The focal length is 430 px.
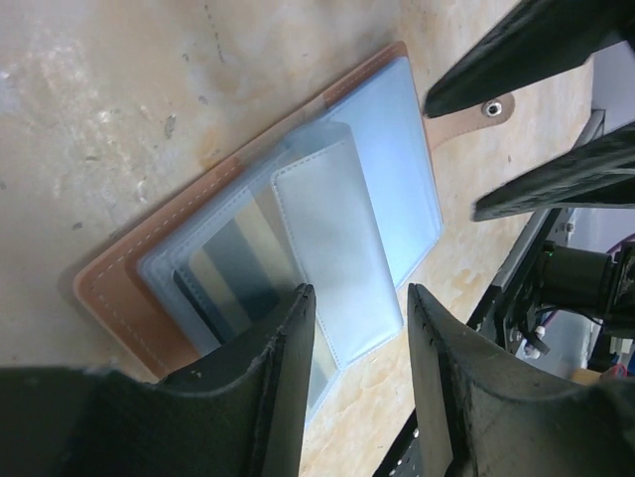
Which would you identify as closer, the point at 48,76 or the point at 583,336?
the point at 48,76

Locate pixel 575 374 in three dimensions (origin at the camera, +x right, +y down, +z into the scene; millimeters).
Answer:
(444, 233, 691)

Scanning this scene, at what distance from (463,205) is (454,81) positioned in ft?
0.519

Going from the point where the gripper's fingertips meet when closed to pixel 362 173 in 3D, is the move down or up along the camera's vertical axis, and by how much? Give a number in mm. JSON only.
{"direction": "up", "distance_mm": 44}

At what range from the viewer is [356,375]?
0.212 meters

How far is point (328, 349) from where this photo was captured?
0.558ft

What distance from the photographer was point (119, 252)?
0.115 m

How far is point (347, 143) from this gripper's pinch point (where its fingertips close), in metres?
0.053

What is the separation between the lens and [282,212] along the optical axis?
0.141 m

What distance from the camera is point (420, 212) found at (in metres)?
0.213

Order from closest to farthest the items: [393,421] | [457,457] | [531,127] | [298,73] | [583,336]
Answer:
1. [457,457]
2. [298,73]
3. [393,421]
4. [531,127]
5. [583,336]

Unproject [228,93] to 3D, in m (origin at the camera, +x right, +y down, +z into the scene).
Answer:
(-0.026, -0.044, 0.132)

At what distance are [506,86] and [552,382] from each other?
0.350 feet

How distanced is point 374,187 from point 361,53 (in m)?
0.055

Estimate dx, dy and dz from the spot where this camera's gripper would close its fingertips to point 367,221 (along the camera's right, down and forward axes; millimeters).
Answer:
(5, -26, 17)

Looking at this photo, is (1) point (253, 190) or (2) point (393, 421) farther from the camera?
(2) point (393, 421)

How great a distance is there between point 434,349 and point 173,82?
96 mm

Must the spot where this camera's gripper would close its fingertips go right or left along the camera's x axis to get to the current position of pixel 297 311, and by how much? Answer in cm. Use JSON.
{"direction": "left", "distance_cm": 2.0}

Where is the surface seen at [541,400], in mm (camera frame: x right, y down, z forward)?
(22, 16, 40)

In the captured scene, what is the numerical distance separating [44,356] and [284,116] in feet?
0.320

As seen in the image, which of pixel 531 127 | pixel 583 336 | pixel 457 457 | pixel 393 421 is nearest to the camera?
pixel 457 457

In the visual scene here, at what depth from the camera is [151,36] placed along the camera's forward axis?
0.113 m

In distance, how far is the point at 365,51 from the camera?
17.5 centimetres

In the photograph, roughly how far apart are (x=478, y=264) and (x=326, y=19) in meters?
0.217

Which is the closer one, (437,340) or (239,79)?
(437,340)

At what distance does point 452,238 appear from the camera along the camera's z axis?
0.269m

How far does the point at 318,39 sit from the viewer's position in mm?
155
